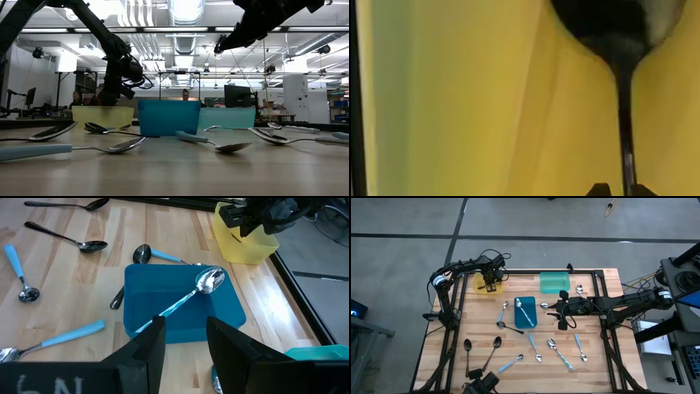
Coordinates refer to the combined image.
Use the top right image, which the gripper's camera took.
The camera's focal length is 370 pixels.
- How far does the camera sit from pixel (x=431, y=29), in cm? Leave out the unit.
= 12.9
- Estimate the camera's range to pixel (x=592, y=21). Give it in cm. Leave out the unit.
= 9.7
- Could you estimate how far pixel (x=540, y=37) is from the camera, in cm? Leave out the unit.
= 12.1
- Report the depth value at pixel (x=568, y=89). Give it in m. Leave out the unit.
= 0.125
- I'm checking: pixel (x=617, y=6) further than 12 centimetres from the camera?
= No.
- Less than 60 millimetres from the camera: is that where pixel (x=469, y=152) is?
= No.
